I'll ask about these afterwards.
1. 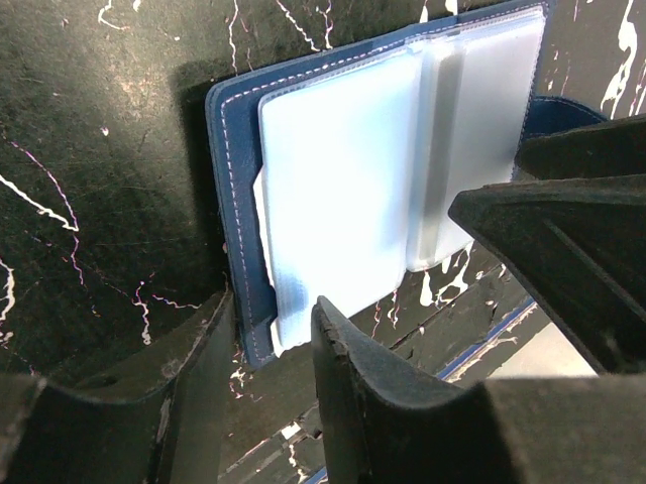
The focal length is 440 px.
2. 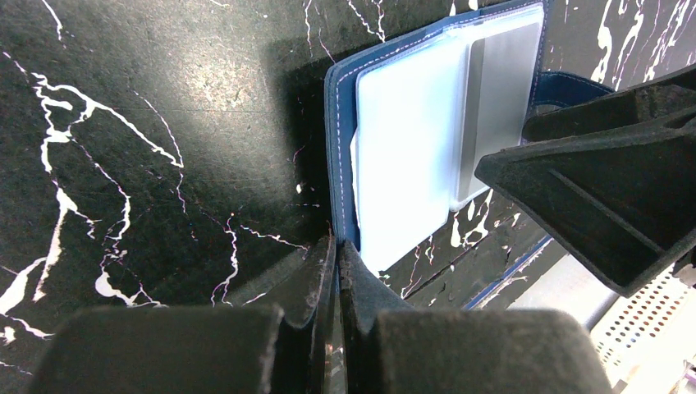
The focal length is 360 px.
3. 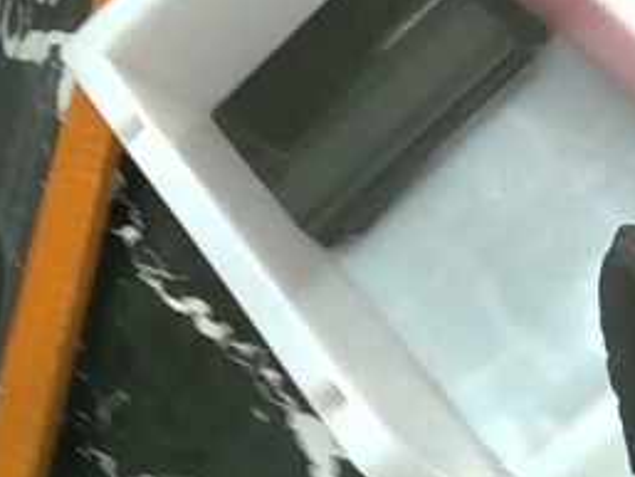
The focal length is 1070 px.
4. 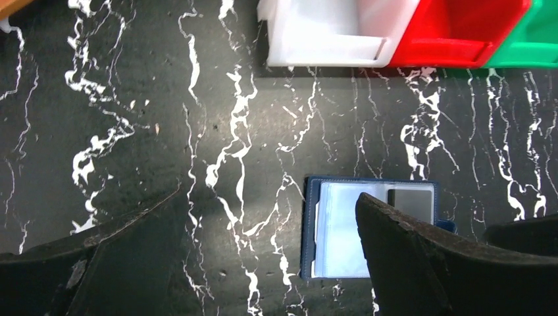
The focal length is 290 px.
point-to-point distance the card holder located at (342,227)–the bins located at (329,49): 6.6 inches
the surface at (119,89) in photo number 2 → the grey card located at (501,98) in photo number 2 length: 6.5 inches
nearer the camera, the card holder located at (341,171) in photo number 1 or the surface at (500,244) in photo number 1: the card holder located at (341,171) in photo number 1
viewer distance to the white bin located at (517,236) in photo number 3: 12.3 inches
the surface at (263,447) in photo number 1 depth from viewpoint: 8.3 inches
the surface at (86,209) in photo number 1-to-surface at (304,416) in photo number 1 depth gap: 4.5 inches
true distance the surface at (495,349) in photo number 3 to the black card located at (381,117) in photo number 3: 3.0 inches
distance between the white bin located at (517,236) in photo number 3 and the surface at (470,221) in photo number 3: 0.6 inches
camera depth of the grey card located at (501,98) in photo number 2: 7.1 inches
